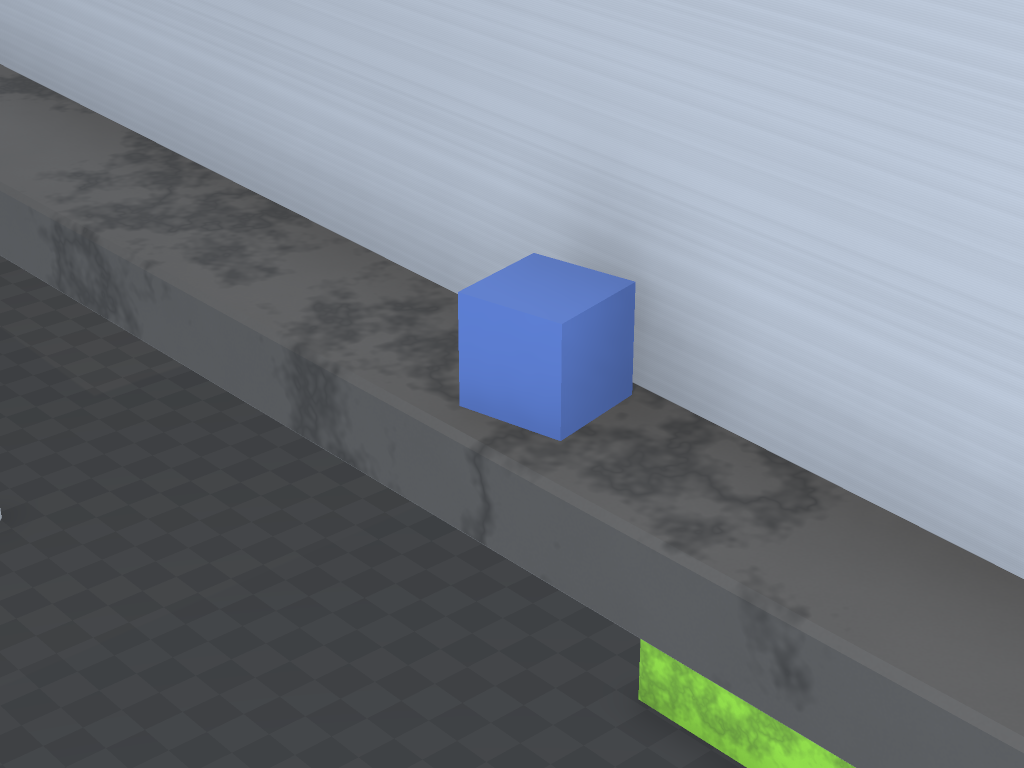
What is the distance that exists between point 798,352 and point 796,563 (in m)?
0.056

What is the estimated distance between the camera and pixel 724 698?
5.057ft

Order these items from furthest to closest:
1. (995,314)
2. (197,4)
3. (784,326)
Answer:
1. (197,4)
2. (784,326)
3. (995,314)

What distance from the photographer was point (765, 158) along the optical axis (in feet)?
1.422

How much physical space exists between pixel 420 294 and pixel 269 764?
107.5cm

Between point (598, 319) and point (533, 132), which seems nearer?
point (598, 319)

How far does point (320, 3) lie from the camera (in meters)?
0.562

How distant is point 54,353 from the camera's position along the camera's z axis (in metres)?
2.269

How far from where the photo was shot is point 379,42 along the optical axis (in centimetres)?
54.3

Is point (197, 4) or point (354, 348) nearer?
point (354, 348)

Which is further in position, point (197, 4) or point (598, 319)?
point (197, 4)

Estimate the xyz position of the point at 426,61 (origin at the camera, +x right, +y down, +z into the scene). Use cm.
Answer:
(-2.4, -9.2, 52.8)

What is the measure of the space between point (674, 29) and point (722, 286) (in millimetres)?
64

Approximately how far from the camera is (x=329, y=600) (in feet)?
5.822

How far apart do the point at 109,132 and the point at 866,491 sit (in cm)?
35.8

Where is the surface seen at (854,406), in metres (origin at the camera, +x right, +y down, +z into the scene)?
(0.081, 0.005, 0.434)

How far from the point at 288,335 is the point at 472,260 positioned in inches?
2.30

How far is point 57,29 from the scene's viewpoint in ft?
2.328

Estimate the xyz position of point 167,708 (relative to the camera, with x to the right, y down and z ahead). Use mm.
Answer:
(-303, 285, 1621)

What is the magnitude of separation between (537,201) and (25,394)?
1.762m

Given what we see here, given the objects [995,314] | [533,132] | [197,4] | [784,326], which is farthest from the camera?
[197,4]

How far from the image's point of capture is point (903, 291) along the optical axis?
412 millimetres

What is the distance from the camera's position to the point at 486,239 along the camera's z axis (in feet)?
1.738
